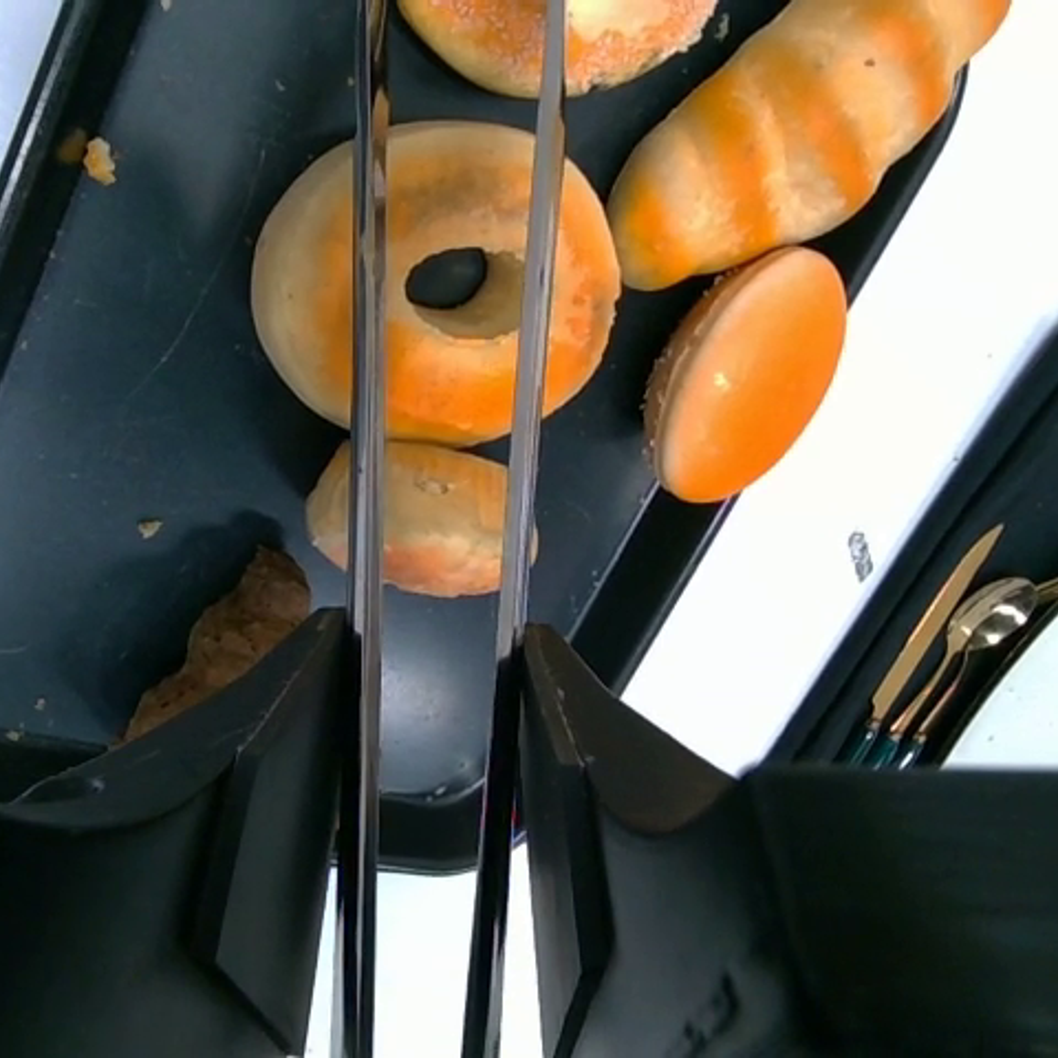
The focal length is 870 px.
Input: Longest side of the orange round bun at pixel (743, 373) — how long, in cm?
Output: 8.2 centimetres.
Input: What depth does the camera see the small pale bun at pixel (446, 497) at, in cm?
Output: 21.2 centimetres.
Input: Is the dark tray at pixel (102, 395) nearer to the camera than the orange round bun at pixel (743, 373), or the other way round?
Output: The dark tray.
